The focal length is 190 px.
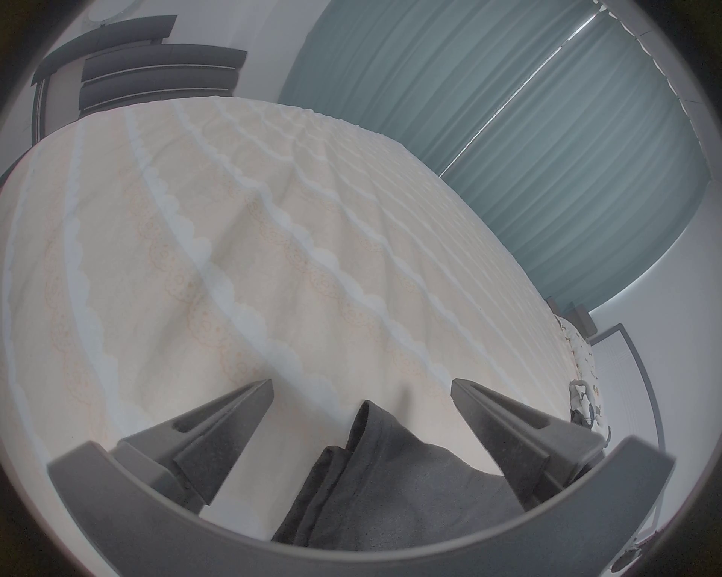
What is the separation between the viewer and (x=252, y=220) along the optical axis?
132 millimetres

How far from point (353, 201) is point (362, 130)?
634 mm

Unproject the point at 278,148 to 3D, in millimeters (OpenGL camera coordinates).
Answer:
(-109, 187, -214)

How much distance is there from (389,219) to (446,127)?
132.2 centimetres

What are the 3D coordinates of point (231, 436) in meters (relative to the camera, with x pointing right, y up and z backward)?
(-0.048, -0.055, -0.053)

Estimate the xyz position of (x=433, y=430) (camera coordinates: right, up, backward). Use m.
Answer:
(0.055, -0.105, -0.119)

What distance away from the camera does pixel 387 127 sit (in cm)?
115.1

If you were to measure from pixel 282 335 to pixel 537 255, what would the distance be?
1726 mm

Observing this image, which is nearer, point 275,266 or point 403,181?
point 275,266

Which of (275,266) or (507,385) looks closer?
(275,266)

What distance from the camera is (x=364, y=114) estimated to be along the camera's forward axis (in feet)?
3.79

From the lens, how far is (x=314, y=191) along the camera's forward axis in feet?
0.65

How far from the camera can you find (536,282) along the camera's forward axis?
1220 millimetres

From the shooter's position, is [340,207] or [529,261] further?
[529,261]

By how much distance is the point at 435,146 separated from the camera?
109.2 centimetres

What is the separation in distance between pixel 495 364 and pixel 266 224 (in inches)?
11.78

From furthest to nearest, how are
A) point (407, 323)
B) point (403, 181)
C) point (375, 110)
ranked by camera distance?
1. point (375, 110)
2. point (403, 181)
3. point (407, 323)

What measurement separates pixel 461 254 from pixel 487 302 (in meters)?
0.11

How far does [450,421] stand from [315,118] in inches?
25.35

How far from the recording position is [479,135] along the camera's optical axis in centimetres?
92.5

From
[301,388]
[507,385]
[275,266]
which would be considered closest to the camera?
[301,388]

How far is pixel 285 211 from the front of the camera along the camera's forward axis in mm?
157

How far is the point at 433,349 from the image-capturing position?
0.541 ft
